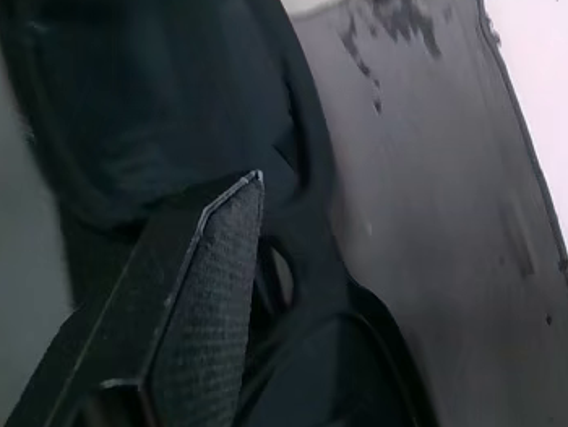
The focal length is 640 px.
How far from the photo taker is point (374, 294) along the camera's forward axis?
166 mm

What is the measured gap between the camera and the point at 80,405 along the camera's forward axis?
0.060 meters

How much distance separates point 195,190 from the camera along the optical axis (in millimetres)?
87

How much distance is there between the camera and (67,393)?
62 mm

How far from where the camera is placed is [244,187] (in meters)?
0.093

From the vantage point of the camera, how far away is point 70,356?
0.211 feet

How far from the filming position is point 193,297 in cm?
7.1

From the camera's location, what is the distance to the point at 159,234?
0.247 feet

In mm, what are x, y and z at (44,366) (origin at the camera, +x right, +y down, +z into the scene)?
(-22, 14, 65)

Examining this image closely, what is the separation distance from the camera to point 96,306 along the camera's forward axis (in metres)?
0.068
